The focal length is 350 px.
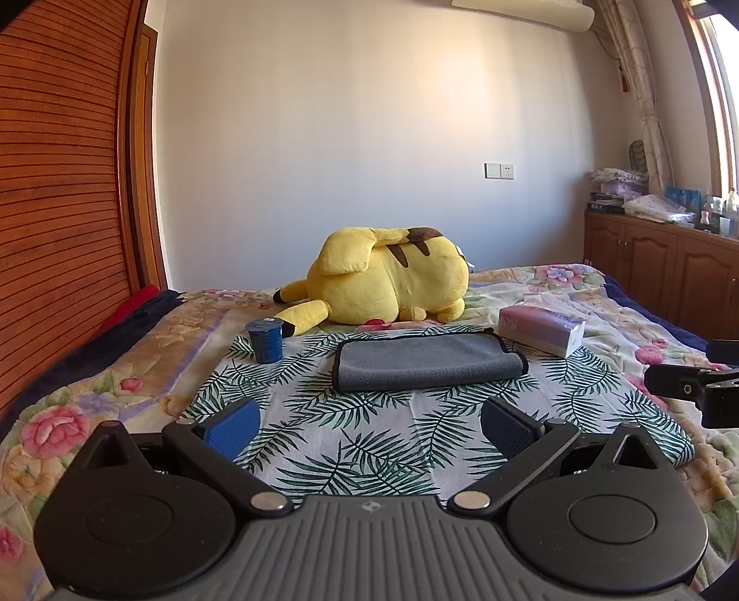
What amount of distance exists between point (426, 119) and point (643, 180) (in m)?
1.278

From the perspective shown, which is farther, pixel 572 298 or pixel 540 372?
pixel 572 298

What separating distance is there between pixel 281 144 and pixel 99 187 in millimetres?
1146

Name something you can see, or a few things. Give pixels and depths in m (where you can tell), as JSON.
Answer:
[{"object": "palm-leaf cloth", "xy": [369, 430], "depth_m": 0.399}, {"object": "blue cup", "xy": [264, 341], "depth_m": 0.565}, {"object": "tissue pack", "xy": [540, 331], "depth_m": 0.567}, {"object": "wooden wardrobe", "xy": [60, 208]}, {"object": "grey towel", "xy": [427, 362], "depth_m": 0.536}, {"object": "yellow plush toy", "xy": [388, 287], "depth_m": 0.779}]

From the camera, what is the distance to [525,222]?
5.749ft

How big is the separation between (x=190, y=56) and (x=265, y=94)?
0.604m

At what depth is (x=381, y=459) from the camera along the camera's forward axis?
0.350m

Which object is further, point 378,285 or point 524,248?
point 524,248

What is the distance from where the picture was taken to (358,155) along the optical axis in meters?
1.625

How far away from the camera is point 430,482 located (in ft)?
1.023

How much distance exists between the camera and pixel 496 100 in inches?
59.88

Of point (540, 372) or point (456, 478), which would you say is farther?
point (540, 372)

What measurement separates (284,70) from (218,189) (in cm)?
75.5

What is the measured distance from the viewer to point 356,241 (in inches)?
29.94

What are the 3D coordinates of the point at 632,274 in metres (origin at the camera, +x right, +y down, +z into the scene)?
(1.309, -0.231, 1.366)

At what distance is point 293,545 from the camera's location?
4.8cm

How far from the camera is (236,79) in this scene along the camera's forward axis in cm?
142.8

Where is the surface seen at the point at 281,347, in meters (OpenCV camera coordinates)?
(-0.162, 0.047, 0.591)
